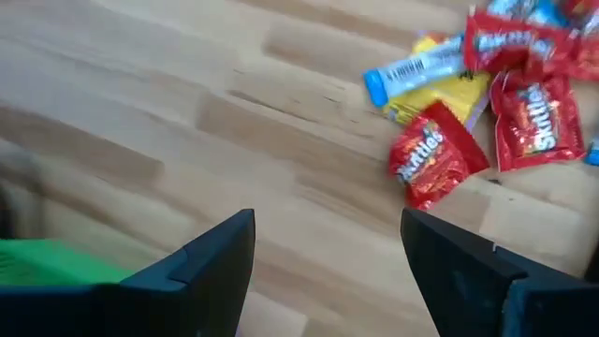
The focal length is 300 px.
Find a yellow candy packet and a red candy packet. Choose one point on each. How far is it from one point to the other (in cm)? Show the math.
Yellow candy packet: pixel (459, 90), depth ≈ 25.9 cm
Red candy packet: pixel (435, 155), depth ≈ 26.1 cm
Gap in the image plane ≈ 5.9 cm
Depth gap = 26.1 - 25.9 = 0.2 cm
Total distance = √(gap in the image plane² + depth gap²) = √(5.9² + 0.2²) = 5.9 cm
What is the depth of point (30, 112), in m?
0.344
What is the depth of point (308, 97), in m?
0.292
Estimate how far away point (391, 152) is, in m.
0.269
